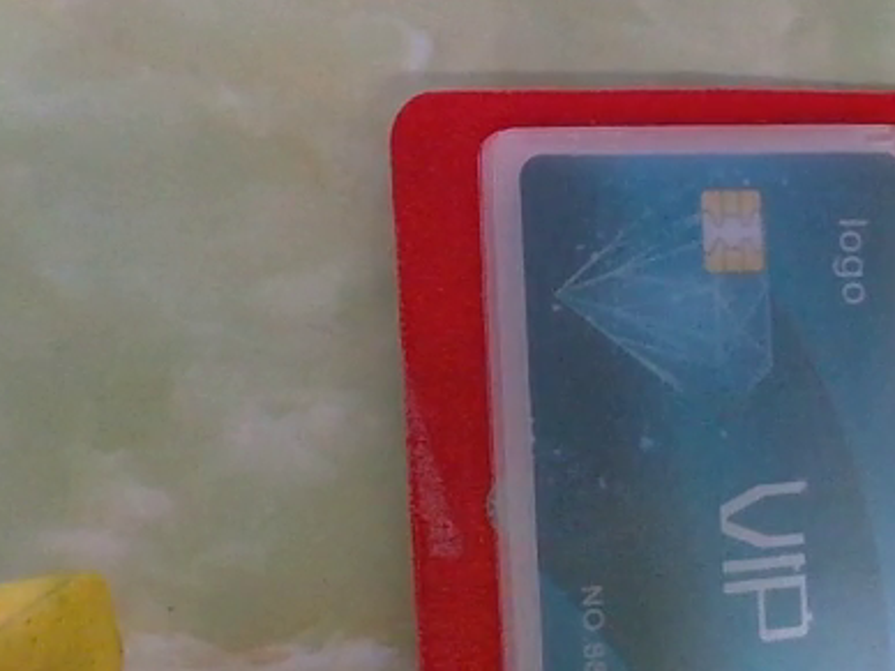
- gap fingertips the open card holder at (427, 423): 3 cm
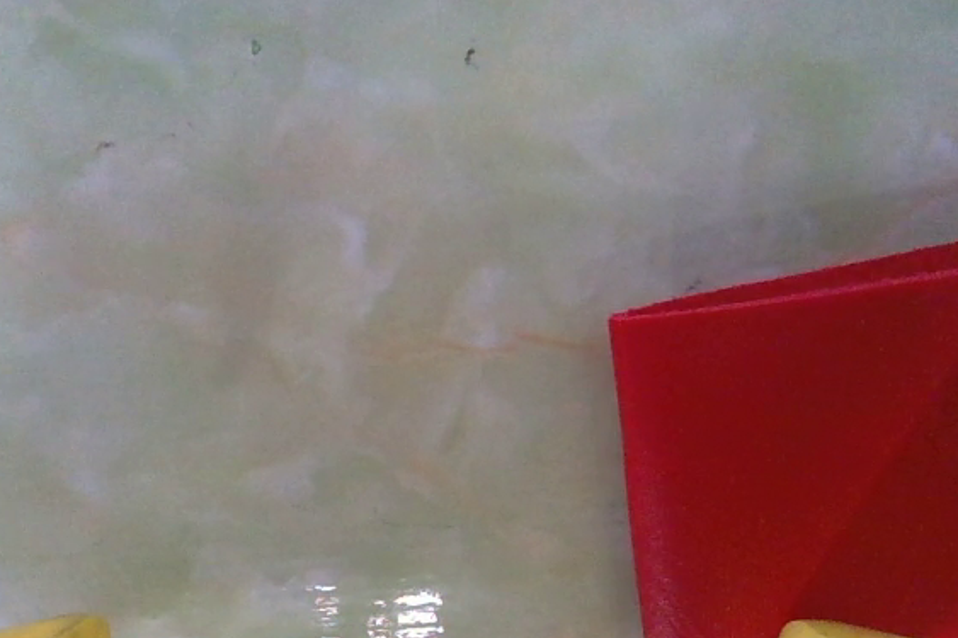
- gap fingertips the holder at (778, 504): 5 cm
